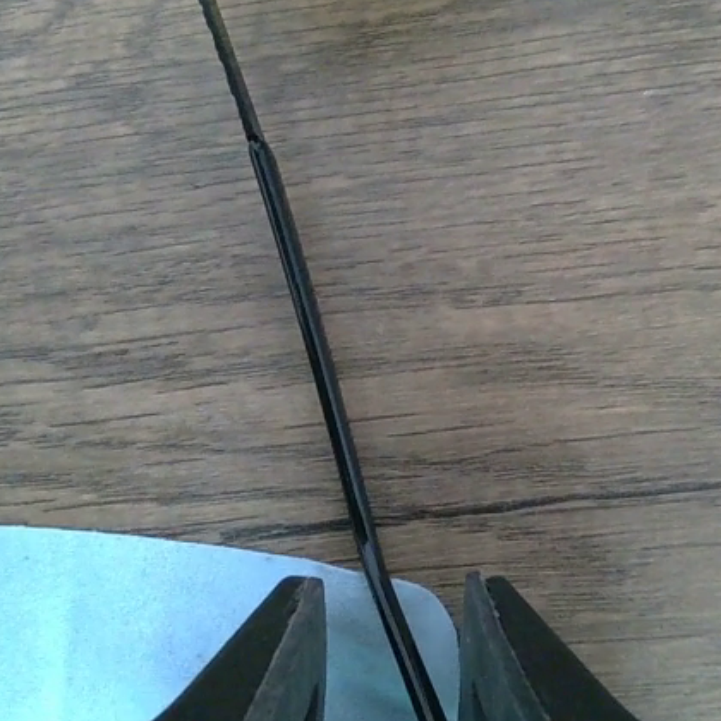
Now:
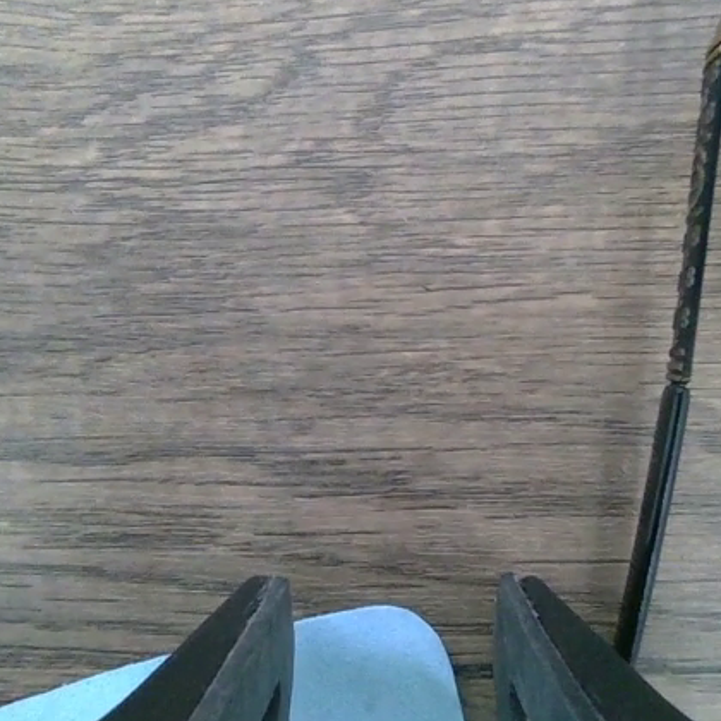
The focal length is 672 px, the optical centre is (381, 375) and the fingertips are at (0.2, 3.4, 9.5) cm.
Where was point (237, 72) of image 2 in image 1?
[21, 9]
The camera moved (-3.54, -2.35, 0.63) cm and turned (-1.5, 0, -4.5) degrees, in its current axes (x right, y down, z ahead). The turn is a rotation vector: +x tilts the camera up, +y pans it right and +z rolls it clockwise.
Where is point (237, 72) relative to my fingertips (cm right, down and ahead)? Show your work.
Match in image 1: (21, 9)
Lens distortion: small
Without the rotation = (21, 9) rotated by (1.5, 0, 4.5) degrees = (46, -42)
Parallax in x = 46 − 237 = -191 px
Pixels from centre = 46 − 381 = -335 px
Depth = (focal length × move right − pixels from centre × move ahead) ÷ parallax = (672 × (-3.54) − (-335) × 0.63) ÷ (-191) = (-2378.88 − (-211.05)) ÷ (-191) = -2167.83 ÷ (-191) = 11.3 cm
Right of the camera = (x − centre x) × depth ÷ focal length = (237 − 381) × 11.3 ÷ 672 = -2.4 cm
Down from the camera = (y − centre y) × depth ÷ focal length = (72 − 375) × 11.3 ÷ 672 = -5.1 cm
From the fingertips = (right, down, depth) − fingertips = (-2.4, -5.1, 11.3) − (0.2, 3.4, 9.5) = (-2.6, -8.5, 1.8) cm
Between the fingers? no
